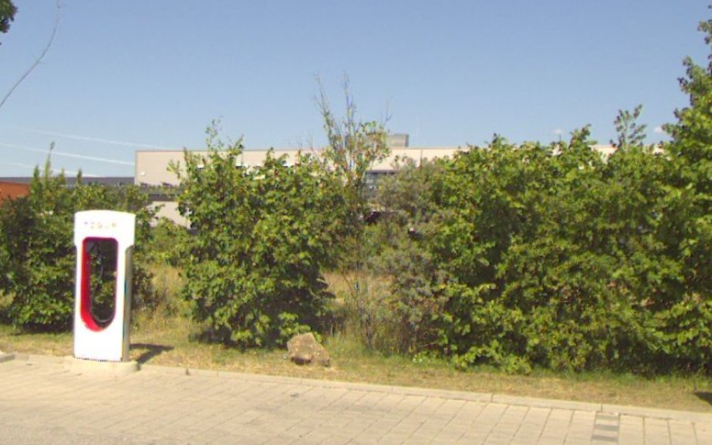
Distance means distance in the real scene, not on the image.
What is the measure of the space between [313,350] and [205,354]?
1380 mm

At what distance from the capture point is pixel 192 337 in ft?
41.4

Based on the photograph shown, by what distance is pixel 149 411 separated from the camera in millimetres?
7758

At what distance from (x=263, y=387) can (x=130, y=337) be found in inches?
136

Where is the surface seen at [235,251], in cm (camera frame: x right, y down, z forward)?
(-169, 39, 1248)

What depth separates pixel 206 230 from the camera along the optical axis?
41.4ft

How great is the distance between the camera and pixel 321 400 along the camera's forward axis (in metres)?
8.78

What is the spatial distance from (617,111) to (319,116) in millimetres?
19901

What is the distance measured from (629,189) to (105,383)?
6.01m

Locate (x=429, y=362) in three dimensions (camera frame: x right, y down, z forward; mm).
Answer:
(852, 1635, 11152)

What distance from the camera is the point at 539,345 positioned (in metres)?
11.3

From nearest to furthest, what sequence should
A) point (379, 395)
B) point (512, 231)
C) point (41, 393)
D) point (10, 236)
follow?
point (41, 393)
point (379, 395)
point (512, 231)
point (10, 236)

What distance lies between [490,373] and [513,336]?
1355 millimetres

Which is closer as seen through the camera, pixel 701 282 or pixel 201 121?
pixel 701 282

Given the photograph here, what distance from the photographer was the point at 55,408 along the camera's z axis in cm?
774

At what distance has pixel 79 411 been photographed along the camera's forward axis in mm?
7756

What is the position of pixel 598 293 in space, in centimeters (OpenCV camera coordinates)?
(281, 82, 1128)

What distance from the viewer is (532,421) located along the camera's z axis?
26.7 feet

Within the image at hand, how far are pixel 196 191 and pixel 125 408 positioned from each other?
555 cm

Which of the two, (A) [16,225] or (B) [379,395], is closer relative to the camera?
(B) [379,395]

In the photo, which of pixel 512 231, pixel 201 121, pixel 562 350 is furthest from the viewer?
pixel 201 121

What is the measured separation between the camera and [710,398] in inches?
367

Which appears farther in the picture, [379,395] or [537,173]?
[537,173]
